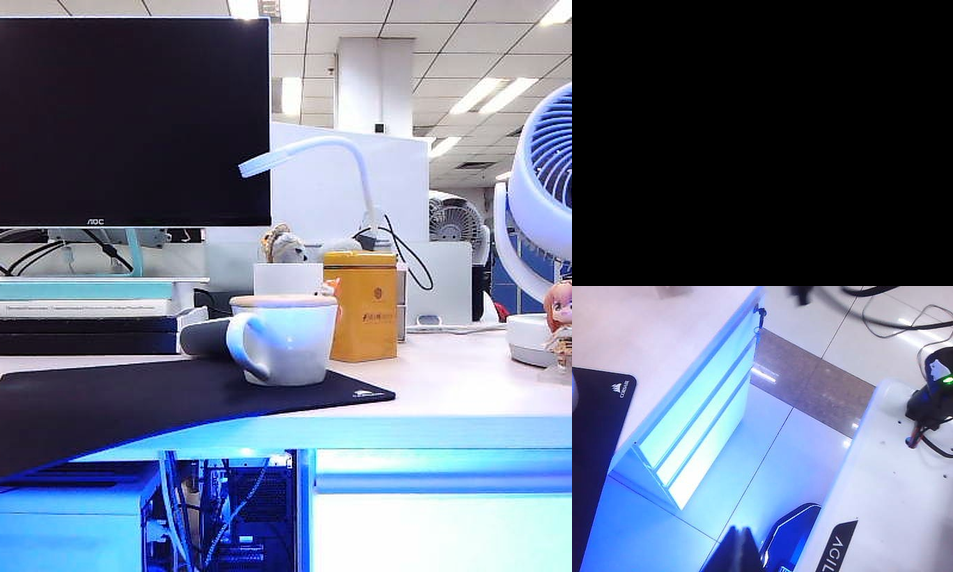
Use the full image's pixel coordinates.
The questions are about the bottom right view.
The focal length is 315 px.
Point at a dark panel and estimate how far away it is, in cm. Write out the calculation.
Position in the image: (838, 544)
Edges: (827, 542), (847, 550)
Span in pixels = √((847 − 827)² + (550 − 542)²) = 22 px
Actual span ≈ 2.7 cm
Distance = focal length × actual span ÷ span in pixels = 315 × 2.7 ÷ 22 = 38.7 cm
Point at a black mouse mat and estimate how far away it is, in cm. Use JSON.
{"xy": [584, 446], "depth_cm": 43.2}
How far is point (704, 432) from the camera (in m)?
0.790
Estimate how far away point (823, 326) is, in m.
1.569
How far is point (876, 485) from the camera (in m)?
0.466
